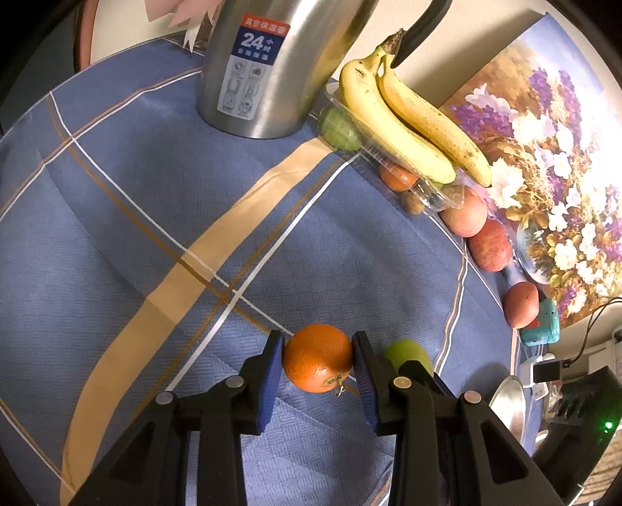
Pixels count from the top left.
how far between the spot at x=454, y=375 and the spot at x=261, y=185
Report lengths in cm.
26.7 centimeters
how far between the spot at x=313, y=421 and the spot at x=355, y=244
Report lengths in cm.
14.3 centimeters
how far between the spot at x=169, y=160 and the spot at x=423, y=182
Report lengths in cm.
24.0 centimeters
